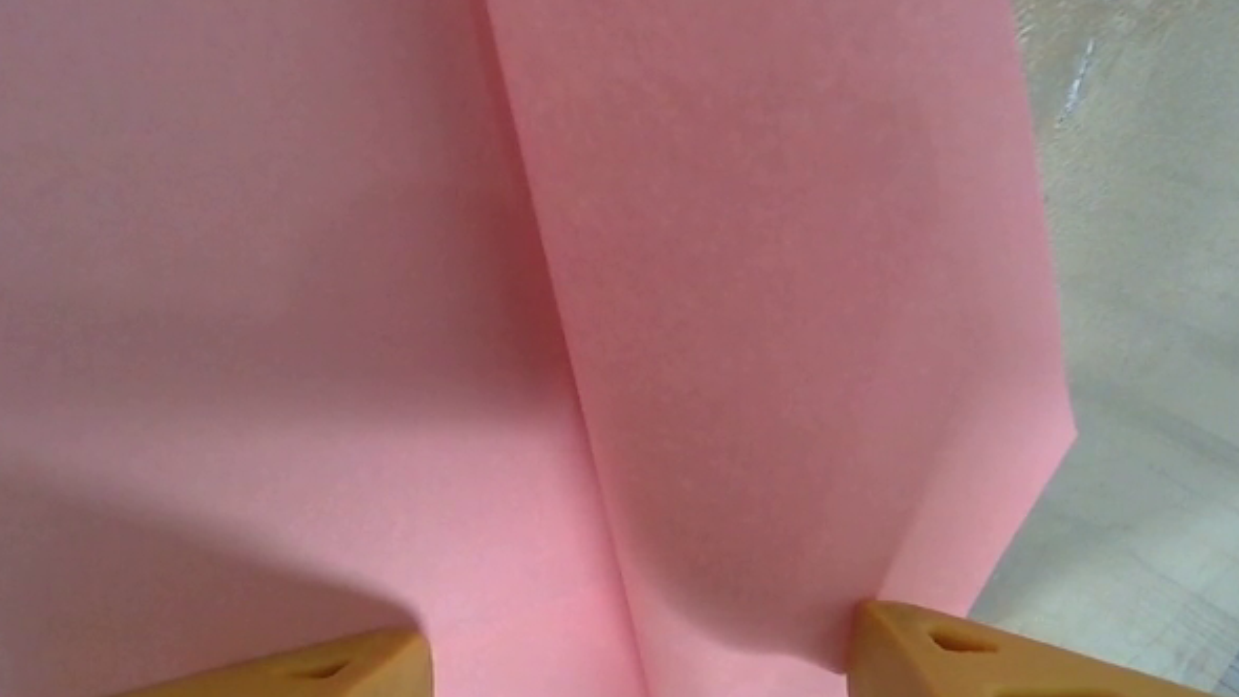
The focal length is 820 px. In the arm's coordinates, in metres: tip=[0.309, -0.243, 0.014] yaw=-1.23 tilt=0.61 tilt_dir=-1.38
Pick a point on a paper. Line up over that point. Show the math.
Paper: at (269, 265)
Spot straight below the gripper: (593, 607)
Error right in the image ~ -0.026 m
Error up in the image ~ 0.050 m
Image right, in the arm's axes = (cos(yaw), sin(yaw)) = (cos(-1.23), sin(-1.23)) = (0.334, -0.942)
Image up, in the arm's axes = (-sin(yaw), cos(yaw)) = (0.942, 0.334)
Move = error right * image right + error up * image up = -0.026 * (0.334, -0.942) + 0.050 * (0.942, 0.334) = (0.038, 0.041) m
Target = tip + move = (0.309, -0.243) + (0.038, 0.041) = (0.347, -0.202) m
Distance to move = sqrt(0.038**2 + 0.041**2) = 0.056 m
Lined up already (within 0.02 m)? 0.056 >= 0.02, so no
